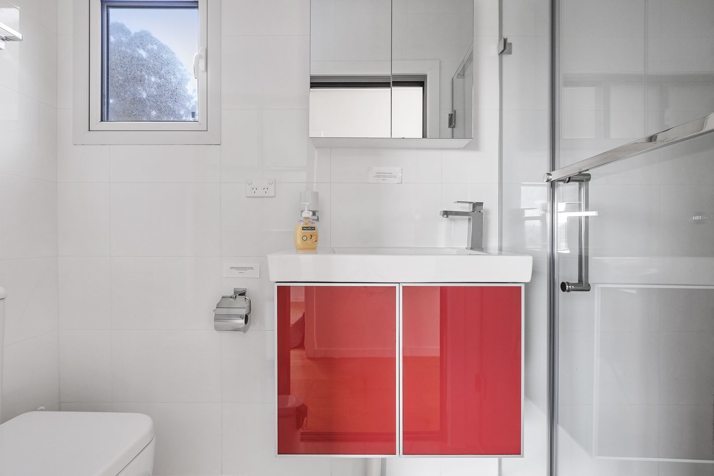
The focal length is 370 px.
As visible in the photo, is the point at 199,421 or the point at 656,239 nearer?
the point at 656,239

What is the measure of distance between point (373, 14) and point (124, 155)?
110 centimetres

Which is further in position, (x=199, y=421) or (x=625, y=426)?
(x=199, y=421)

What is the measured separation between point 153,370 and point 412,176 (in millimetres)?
1290

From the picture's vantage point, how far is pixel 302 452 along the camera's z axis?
111cm

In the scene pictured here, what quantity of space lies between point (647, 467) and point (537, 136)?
2.98 feet

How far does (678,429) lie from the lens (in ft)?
2.27

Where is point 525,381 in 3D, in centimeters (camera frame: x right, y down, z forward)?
(59, 50, 129)

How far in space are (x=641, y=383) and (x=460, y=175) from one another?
35.7 inches

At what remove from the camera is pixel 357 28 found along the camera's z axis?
4.34 feet

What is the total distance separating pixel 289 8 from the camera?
145 centimetres

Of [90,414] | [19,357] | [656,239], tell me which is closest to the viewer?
[656,239]

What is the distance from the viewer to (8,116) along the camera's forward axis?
1250 millimetres

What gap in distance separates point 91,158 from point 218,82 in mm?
591

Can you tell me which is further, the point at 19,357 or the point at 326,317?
the point at 19,357

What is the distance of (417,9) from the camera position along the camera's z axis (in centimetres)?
133

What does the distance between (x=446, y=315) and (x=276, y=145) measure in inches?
35.9

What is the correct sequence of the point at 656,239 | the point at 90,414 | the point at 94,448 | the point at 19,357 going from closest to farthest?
the point at 656,239
the point at 94,448
the point at 90,414
the point at 19,357

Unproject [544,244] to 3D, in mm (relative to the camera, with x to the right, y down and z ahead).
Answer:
(584, 21, 1141)

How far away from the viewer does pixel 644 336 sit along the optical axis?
77 centimetres

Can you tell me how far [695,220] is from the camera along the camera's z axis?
0.64m

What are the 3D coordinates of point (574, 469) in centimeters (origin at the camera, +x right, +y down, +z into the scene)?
(60, 64, 100)

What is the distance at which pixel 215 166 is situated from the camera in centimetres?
146
